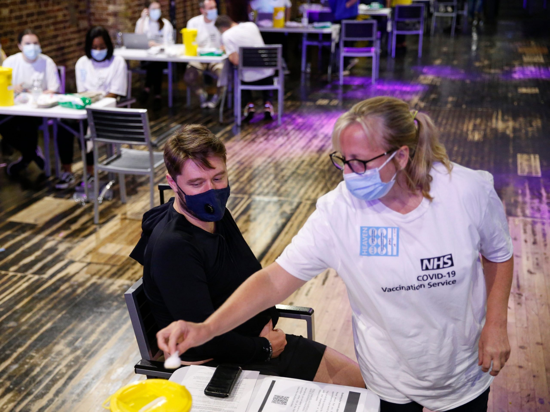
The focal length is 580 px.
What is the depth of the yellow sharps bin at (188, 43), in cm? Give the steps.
Opposite edges: (189, 28), (189, 55)
Physical span across the line of sight ≈ 31.8 cm
Span in the image = 55 - 28 = 27 px
Depth = focal length · physical span / span in the image = 580 · 31.8 / 27 = 683.1 cm
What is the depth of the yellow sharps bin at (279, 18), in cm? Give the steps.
Opposite edges: (279, 6), (278, 27)
Physical span across the line of sight ≈ 31.5 cm
Span in the image = √((279 - 278)² + (27 - 6)²) = 21 px
Depth = focal length · physical span / span in the image = 580 · 31.5 / 21 = 870.0 cm
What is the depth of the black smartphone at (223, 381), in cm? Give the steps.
Opposite edges: (231, 365), (214, 396)
Physical span across the line of sight ≈ 9.1 cm
Span in the image = √((231 - 214)² + (396 - 365)²) = 35 px
Depth = focal length · physical span / span in the image = 580 · 9.1 / 35 = 150.8 cm
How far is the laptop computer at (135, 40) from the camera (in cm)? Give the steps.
Opposite edges: (122, 40), (148, 41)
Physical span across the line of sight ≈ 32.6 cm
Span in the image = √((148 - 122)² + (41 - 40)²) = 26 px
Depth = focal length · physical span / span in the image = 580 · 32.6 / 26 = 727.2 cm
